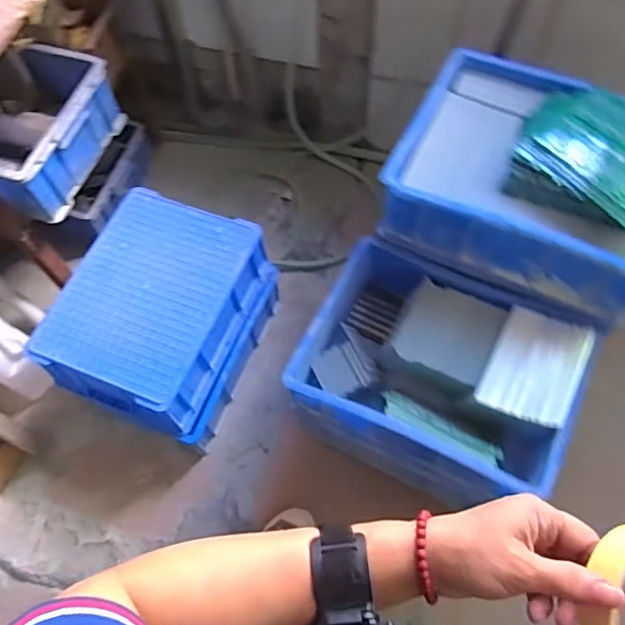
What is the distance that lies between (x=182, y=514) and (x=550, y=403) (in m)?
0.849

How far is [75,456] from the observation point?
53.93 inches

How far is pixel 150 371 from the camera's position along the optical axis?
1.114m

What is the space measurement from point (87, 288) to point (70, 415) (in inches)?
14.92

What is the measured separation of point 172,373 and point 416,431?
482 mm

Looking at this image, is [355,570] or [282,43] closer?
[355,570]

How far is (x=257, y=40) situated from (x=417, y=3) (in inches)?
16.90

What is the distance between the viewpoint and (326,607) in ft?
1.138

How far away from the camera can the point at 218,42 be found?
1.527 m

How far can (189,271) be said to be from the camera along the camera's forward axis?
3.996 ft

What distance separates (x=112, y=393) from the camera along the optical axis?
3.797ft

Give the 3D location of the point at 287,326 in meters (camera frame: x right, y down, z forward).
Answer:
(-0.069, 0.038, 1.571)

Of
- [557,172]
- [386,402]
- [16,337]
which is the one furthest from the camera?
[16,337]

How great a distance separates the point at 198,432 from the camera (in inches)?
48.81

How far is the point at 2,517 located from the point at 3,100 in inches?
38.46

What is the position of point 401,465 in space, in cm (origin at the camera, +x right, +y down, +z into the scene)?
(17.0, 29.2, 108.3)

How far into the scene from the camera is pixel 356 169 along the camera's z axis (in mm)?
1710

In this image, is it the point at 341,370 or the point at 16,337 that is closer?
the point at 341,370

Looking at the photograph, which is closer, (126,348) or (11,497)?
(126,348)

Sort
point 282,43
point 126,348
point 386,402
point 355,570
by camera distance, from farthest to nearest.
point 282,43 > point 126,348 > point 386,402 > point 355,570

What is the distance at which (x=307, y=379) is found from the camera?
1.084m

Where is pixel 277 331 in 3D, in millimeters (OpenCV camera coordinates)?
(-97, 53, 1545)

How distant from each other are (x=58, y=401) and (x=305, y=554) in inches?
47.58
